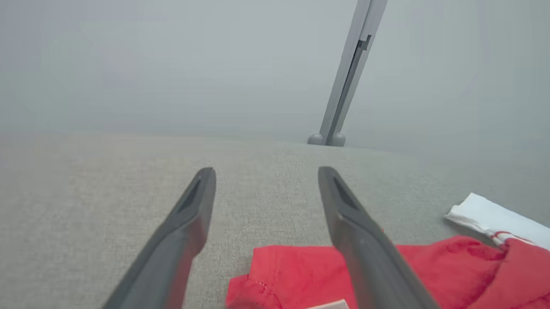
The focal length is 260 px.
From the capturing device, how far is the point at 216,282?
188mm

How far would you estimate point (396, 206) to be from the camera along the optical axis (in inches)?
11.66

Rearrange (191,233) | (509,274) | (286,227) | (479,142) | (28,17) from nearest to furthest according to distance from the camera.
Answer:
1. (191,233)
2. (509,274)
3. (286,227)
4. (28,17)
5. (479,142)

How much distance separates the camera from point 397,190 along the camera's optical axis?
1.067 ft

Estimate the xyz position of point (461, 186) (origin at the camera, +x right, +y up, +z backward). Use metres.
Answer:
(0.263, -0.046, -0.363)

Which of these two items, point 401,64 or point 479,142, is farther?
point 479,142

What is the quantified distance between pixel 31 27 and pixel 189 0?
31.6cm

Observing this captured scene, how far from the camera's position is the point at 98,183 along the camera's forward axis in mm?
258

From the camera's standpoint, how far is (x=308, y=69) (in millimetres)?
622

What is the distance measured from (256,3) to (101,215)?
485mm

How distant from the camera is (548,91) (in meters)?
0.747

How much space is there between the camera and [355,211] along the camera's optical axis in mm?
80

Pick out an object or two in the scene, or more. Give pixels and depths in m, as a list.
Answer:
- hem [294,288]: 0.177 m

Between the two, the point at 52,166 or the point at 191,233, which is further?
the point at 52,166

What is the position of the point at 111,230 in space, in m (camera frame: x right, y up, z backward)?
(-0.136, -0.063, -0.212)

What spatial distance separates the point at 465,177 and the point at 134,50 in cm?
65.7

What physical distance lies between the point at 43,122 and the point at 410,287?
2.607ft

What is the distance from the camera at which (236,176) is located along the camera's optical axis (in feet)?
0.991
